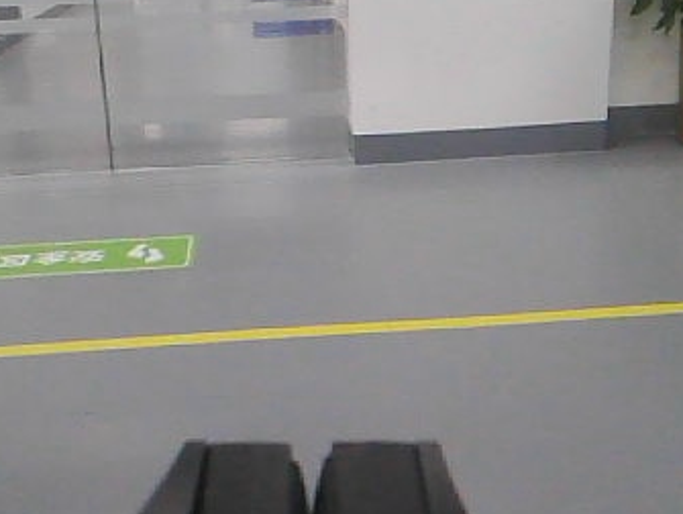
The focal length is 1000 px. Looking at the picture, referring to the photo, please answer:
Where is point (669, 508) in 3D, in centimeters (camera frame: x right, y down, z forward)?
(52.2, 40.1, 167.2)

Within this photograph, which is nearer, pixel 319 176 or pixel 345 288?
pixel 345 288

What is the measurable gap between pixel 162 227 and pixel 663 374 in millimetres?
1562

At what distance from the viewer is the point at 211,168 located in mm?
3658

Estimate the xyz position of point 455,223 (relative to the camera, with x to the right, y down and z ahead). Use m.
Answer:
(0.337, -0.101, 3.016)

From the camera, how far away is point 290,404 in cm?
200.6

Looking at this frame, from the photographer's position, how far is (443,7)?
3.529 m

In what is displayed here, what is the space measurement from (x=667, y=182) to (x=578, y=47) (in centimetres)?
61.4

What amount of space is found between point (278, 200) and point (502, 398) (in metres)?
1.428

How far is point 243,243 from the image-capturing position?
9.487 feet

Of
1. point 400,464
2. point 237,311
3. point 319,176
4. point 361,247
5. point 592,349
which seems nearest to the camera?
point 400,464

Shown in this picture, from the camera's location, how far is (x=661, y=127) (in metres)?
3.875

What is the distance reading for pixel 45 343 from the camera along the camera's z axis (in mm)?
2306

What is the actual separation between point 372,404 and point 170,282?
84.1cm

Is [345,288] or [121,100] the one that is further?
[121,100]

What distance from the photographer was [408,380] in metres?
2.100

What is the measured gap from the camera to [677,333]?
227.6 centimetres

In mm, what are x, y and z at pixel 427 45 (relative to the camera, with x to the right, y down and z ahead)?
(301, -746, 3568)

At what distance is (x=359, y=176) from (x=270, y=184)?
1.026 ft

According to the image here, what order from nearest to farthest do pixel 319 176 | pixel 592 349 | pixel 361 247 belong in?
pixel 592 349, pixel 361 247, pixel 319 176

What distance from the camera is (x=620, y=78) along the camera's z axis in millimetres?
3797

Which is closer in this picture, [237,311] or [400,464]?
[400,464]

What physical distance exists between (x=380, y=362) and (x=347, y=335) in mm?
153
